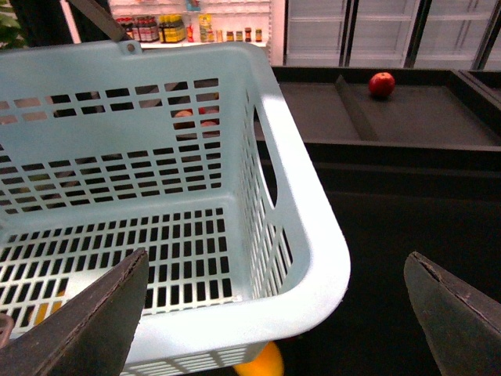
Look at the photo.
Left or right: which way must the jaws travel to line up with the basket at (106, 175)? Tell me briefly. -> Measured against the claw, the basket at (106, 175) lies left.
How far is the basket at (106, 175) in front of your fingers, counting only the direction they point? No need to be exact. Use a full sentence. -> Only counting the approach direction, the basket at (106, 175) is forward of the fingertip plane by 0.26 meters.
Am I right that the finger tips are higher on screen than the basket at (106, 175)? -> No.
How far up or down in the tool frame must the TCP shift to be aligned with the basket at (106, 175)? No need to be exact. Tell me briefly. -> It's 0.10 meters down.
